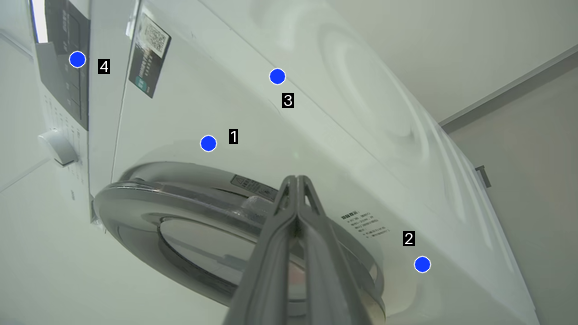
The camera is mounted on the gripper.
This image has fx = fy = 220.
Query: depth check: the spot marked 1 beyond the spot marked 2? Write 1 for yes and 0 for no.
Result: 0
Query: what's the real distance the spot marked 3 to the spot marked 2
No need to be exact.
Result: 10 inches
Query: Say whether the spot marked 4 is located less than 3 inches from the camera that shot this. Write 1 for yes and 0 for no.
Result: 0
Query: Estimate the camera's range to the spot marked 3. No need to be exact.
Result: 7 inches
